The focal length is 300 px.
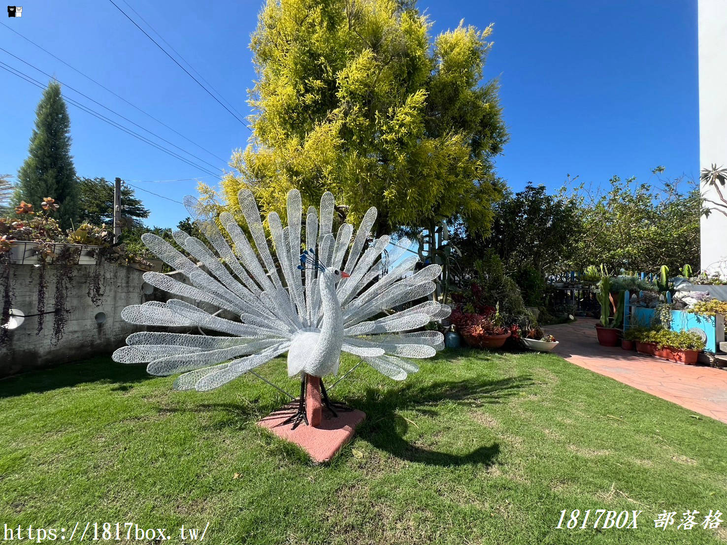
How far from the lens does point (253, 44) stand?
267 inches

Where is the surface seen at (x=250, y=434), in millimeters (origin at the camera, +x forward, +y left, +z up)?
(2472, 926, -1333)

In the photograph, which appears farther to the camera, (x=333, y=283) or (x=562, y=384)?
(x=562, y=384)

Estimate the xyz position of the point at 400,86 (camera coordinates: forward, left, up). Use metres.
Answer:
(6.37, -0.77, 3.91)

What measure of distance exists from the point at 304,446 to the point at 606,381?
14.3 ft

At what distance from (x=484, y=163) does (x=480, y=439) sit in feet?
23.4

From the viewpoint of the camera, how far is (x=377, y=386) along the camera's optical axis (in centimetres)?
363

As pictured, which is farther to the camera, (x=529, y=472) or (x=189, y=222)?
(x=189, y=222)

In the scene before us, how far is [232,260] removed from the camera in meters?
2.42

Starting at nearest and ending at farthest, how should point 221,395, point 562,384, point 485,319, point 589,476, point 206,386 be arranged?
point 206,386, point 589,476, point 221,395, point 562,384, point 485,319

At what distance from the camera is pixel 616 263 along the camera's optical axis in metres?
12.3

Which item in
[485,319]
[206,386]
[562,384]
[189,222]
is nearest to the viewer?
[206,386]

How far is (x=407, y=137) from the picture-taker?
5573 millimetres

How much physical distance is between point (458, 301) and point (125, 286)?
648 cm

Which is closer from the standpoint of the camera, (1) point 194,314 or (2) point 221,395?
(1) point 194,314

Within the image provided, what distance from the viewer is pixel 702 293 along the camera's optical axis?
19.0 ft

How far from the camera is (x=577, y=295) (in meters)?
12.7

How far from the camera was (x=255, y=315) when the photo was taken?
7.70ft

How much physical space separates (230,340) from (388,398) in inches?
74.8

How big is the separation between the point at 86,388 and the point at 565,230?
11.6 meters

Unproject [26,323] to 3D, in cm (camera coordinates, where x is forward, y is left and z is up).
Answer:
(383, 426, -64)

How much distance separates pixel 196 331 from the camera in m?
5.86

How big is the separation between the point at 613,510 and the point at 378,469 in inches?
56.4
